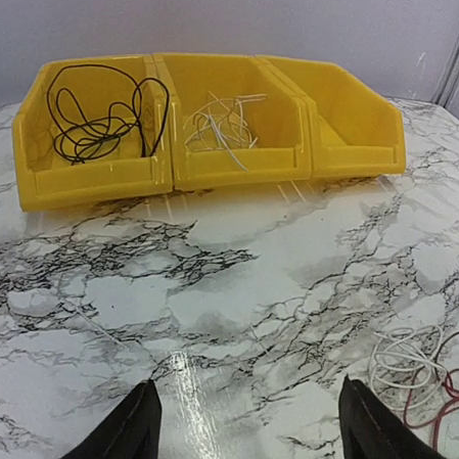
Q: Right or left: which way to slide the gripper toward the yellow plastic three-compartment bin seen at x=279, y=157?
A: Right
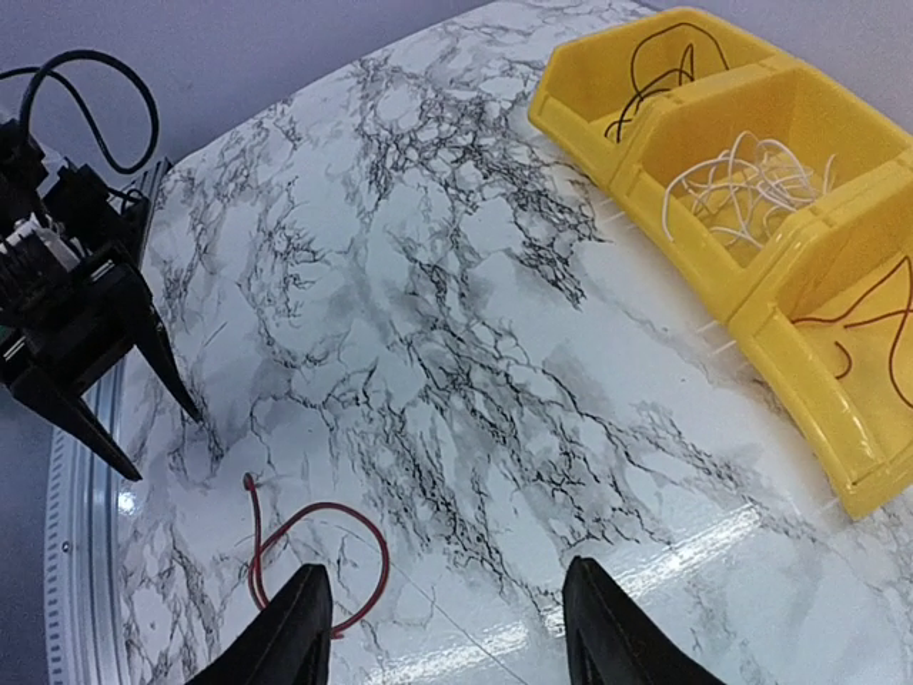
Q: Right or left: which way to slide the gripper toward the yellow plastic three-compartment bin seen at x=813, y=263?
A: Right
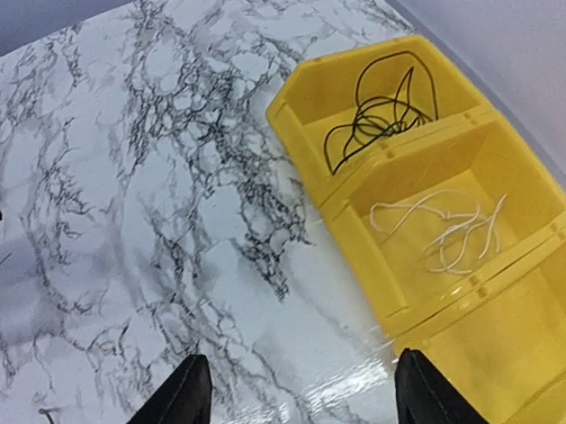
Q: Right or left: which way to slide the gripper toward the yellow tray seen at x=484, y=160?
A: Right
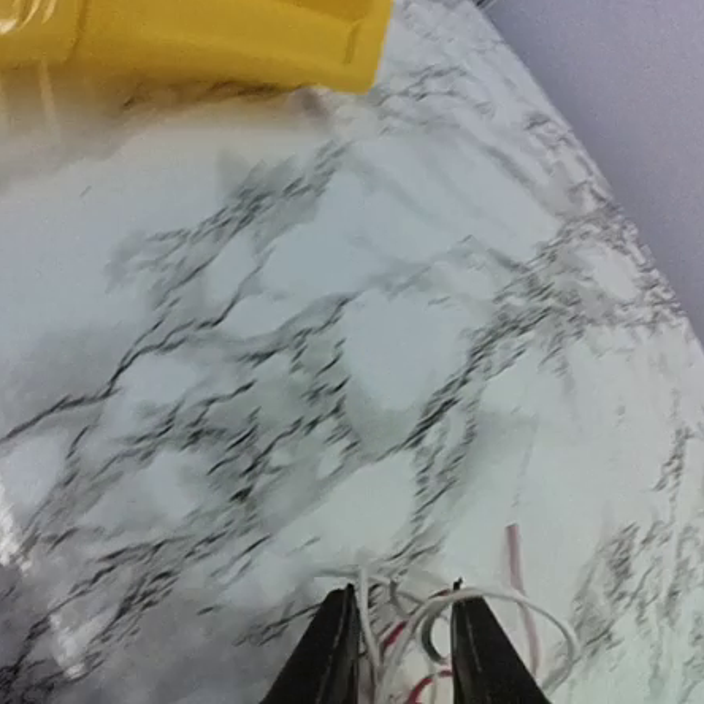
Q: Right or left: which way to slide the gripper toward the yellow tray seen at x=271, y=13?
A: Left
